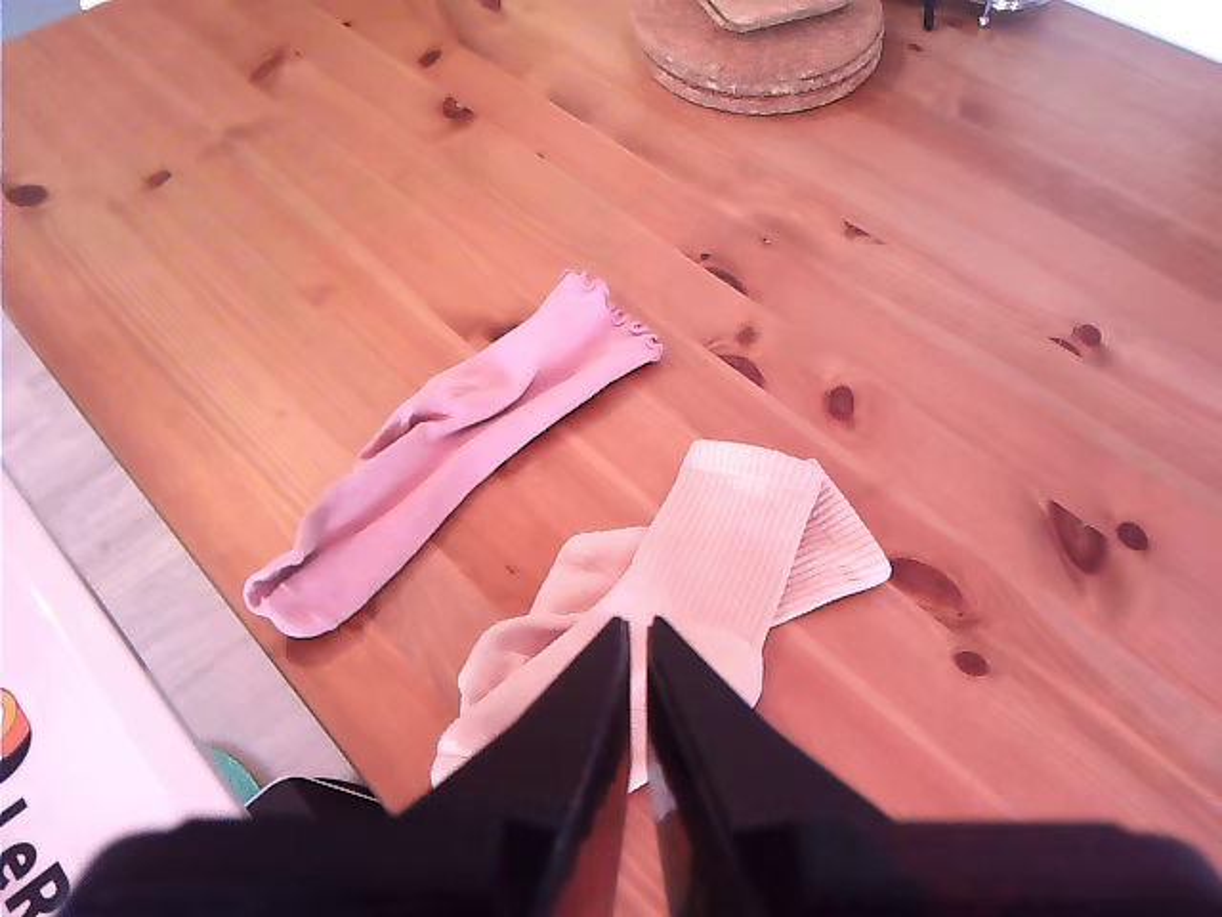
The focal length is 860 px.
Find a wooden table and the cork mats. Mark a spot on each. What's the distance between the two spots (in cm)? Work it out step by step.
Wooden table: at (287, 213), depth ≈ 55.9 cm
Cork mats: at (762, 56), depth ≈ 59.4 cm
Gap across the image ≈ 33.3 cm
Depth gap = 59.4 - 55.9 = 3.5 cm
Straight-line distance = √(gap across the image² + depth gap²) = √(33.3² + 3.5²) = 33.5 cm
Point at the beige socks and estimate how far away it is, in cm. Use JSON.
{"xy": [716, 556], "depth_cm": 39.5}
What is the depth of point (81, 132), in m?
0.613
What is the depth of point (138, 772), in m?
0.339
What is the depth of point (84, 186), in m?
0.579
